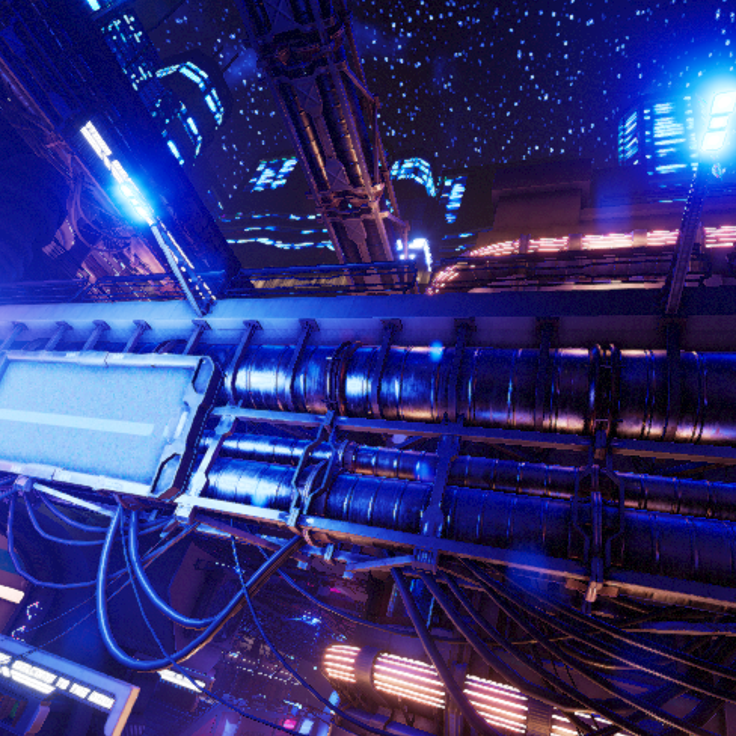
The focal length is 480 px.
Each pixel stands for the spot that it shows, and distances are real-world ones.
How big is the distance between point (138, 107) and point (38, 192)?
90.9ft

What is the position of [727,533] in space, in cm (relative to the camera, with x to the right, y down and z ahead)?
(524, 243, 692)

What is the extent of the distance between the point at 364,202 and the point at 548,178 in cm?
898

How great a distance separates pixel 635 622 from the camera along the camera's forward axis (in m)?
7.36

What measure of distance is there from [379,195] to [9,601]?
33.0 metres

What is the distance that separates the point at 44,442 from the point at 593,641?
38.1ft

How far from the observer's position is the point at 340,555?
992cm

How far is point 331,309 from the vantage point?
1079 centimetres

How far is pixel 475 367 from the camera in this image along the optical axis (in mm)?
9099

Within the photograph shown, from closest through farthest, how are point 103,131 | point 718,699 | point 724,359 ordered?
point 718,699, point 724,359, point 103,131

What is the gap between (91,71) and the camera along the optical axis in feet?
140

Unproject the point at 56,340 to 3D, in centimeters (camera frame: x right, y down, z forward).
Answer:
(-884, -74, 1367)

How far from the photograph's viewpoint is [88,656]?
1033 inches

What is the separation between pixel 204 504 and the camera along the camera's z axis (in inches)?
369

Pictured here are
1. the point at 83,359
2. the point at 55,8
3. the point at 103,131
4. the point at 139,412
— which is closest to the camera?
the point at 139,412

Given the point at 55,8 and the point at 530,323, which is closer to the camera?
the point at 530,323

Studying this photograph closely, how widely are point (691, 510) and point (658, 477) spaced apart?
2.32 ft

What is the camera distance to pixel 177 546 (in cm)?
2708

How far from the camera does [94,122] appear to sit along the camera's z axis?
4283cm

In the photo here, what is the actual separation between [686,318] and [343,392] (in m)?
6.18

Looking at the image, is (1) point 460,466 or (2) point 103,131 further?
(2) point 103,131

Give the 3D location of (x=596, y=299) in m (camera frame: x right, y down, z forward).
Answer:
(4.10, -1.19, 8.92)

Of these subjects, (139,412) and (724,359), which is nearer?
(724,359)
